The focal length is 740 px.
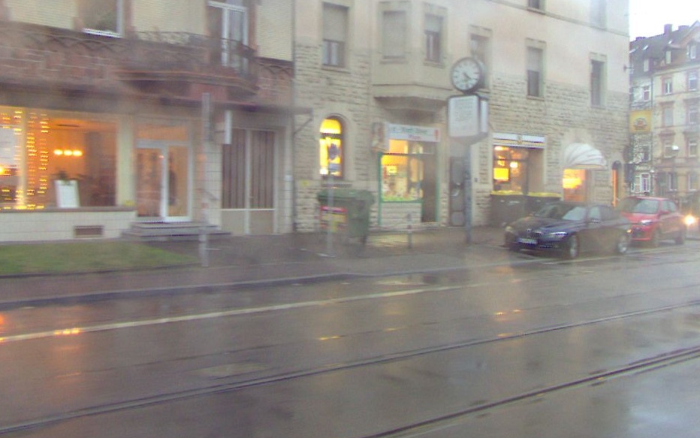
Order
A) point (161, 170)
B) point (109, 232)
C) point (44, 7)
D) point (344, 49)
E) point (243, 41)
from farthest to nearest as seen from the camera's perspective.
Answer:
point (344, 49) > point (243, 41) > point (161, 170) > point (109, 232) > point (44, 7)

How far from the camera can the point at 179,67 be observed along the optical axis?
19663mm

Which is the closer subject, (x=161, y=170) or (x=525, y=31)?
(x=161, y=170)

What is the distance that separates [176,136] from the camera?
70.3 feet

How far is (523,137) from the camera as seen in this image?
31.8 meters

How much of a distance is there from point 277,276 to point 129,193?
25.1 ft

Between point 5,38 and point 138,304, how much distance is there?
7719mm

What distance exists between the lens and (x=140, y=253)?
1353cm

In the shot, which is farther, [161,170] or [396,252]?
[161,170]

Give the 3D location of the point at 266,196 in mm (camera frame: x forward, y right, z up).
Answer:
(22502, -2561, 665)

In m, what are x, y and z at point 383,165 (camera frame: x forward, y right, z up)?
(25.70, 1.07, 1.76)

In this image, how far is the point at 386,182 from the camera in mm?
28793

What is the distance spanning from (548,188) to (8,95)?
68.1ft

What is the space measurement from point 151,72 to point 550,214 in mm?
11158

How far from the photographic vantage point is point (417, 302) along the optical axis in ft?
35.1

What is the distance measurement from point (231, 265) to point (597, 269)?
732 cm

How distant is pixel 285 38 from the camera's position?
73.6ft

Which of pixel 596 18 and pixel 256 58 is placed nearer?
pixel 256 58

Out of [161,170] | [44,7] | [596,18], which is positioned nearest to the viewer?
[44,7]

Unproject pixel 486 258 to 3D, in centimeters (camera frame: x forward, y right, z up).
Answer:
(1896, 322, -89)

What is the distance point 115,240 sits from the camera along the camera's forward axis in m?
15.5

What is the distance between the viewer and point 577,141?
112ft

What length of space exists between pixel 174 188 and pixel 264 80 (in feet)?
13.5
